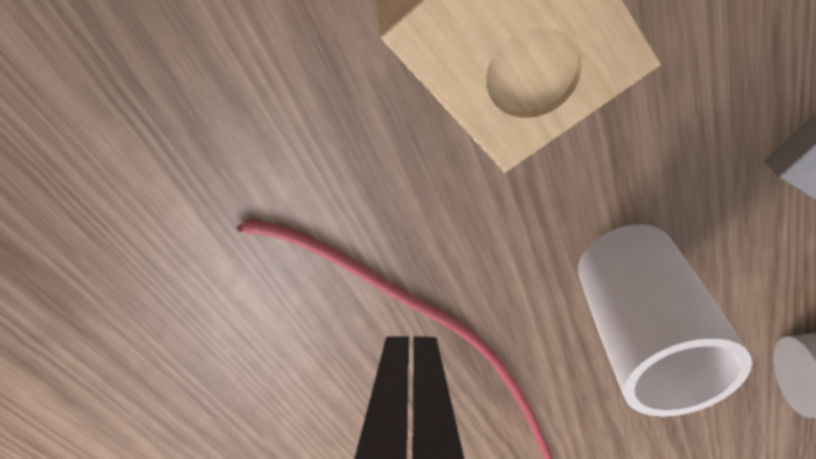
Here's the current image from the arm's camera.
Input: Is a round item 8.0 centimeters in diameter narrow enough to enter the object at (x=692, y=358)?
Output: no
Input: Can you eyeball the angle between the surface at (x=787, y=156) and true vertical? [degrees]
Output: around 0 degrees
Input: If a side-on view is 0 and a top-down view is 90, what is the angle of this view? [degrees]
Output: around 50 degrees
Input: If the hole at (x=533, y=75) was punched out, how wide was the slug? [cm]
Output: around 2.9 centimeters
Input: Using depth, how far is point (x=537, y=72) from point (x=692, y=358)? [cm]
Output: around 15.6 centimeters
